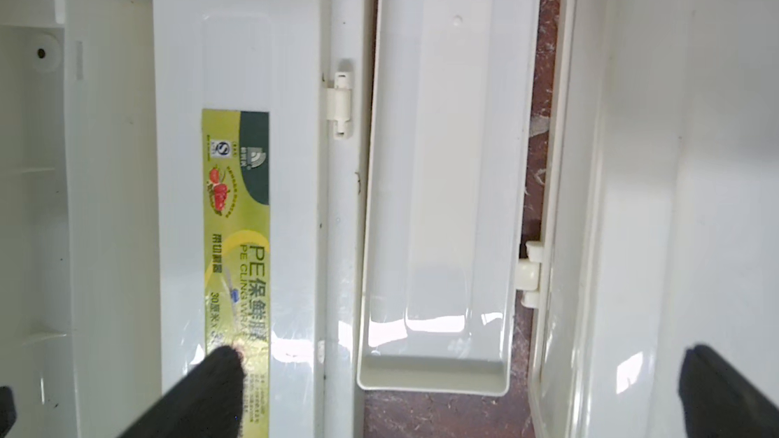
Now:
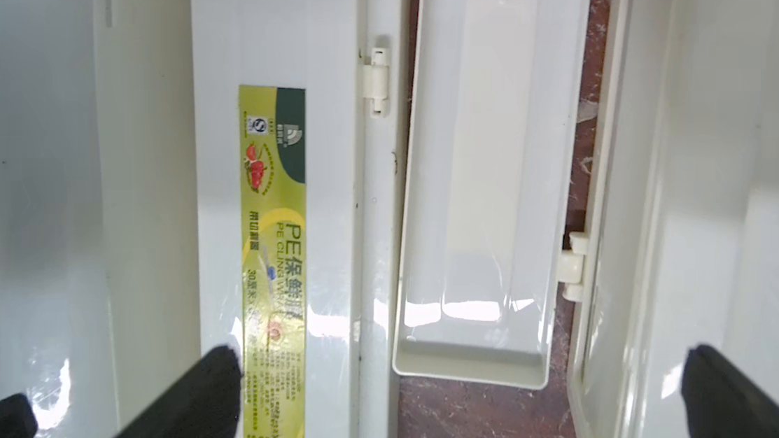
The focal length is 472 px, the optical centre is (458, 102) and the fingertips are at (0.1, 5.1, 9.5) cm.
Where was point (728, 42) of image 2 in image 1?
[651, 61]
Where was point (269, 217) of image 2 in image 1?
[232, 239]
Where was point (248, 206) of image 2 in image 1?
[211, 229]
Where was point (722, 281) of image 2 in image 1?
[656, 277]
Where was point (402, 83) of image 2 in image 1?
[364, 104]
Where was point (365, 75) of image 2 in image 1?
[328, 98]
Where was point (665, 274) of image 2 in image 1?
[603, 276]
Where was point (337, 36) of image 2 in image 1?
[300, 60]
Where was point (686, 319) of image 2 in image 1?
[622, 317]
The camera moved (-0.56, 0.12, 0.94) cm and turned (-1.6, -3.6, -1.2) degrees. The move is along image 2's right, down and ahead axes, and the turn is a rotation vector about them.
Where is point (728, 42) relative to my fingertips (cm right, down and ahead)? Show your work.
Match in image 1: (651, 61)
Lens distortion: small
With the camera's turn undone = (651, 61) rotated by (1.6, 3.6, 1.2) degrees = (688, 51)
Shift in x = 688 - 728 = -40 px
Pixels from centre = 688 - 458 = 230 px
Depth = (focal length * move right - pixels from centre * move ahead) / shift = (472 * (-0.56) - 230 * 0.94) / (-40) = (-264.32 - 216.2) / (-40) = -480.52 / (-40) = 12.0 cm
Right of the camera = (x - centre x) * depth / focal length = (728 - 458) * 12.0 / 472 = 6.9 cm
Down from the camera = (y - centre y) * depth / focal length = (42 - 102) * 12.0 / 472 = -1.5 cm
From the fingertips = (right, down, depth) - fingertips = (6.9, -1.5, 12.0) - (0.1, 5.1, 9.5) = (6.8, -6.6, 2.5) cm
Is that point where the fingertips would close? no
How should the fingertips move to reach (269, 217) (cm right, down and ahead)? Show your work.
Match in image 1: (232, 239)
Lens distortion: small
With the camera's turn undone = (232, 239) rotated by (1.6, 3.6, 1.2) degrees = (266, 217)
Shift in x = 266 - 269 = -3 px, too small to triangulate
Estimated depth: about 21.1 cm
Right of the camera: about -8.4 cm
Down from the camera: about 4.8 cm
From the fingertips = (right, down, depth) - fingertips = (-8.4, 4.8, 21.1) - (0.1, 5.1, 9.5) = (-8.5, -0.3, 11.6) cm
Is that point where the fingertips would close? no
